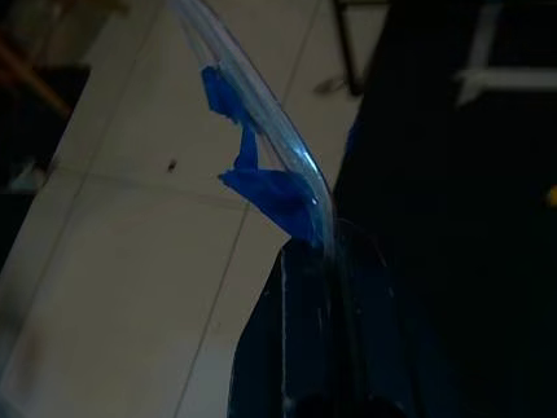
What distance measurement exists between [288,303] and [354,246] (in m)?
0.01

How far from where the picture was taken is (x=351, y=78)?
3.164 ft

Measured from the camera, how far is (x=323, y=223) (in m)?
0.09

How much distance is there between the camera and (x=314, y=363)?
0.07 m

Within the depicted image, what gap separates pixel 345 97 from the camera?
1.00 metres

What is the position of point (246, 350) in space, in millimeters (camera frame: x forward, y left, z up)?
(75, 4, -20)

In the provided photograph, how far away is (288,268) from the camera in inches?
3.34

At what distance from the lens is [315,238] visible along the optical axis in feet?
0.30

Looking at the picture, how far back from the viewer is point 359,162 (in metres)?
0.93

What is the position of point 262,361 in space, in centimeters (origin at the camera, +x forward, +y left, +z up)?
(7.2, 0.2, -2.0)

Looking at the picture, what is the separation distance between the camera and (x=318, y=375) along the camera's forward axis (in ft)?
0.23

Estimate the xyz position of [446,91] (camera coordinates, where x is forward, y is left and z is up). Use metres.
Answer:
(0.884, -0.289, 0.203)

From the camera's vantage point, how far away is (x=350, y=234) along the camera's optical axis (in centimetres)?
8.9
